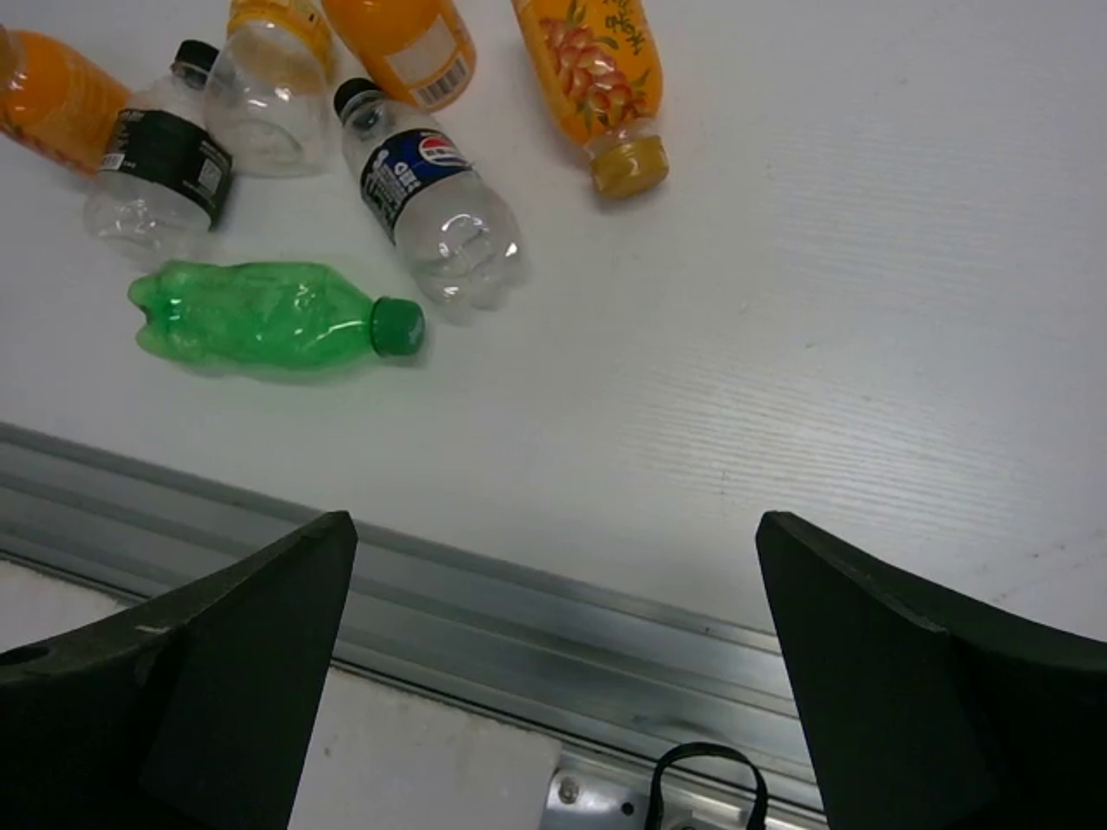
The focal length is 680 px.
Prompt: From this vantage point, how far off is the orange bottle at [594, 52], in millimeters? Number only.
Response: 321

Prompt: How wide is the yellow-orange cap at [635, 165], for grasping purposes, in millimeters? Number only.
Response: 26

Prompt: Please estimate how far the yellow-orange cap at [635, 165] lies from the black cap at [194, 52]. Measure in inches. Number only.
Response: 10.9

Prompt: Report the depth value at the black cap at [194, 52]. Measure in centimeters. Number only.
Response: 40.0

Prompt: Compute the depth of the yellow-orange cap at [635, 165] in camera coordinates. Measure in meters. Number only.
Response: 0.340

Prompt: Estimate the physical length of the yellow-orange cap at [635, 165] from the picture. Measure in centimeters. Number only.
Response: 3.8

